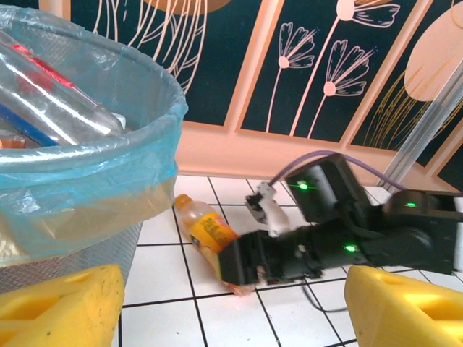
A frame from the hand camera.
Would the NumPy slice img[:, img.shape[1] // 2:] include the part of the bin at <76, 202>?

no

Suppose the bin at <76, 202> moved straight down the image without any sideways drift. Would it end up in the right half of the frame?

no

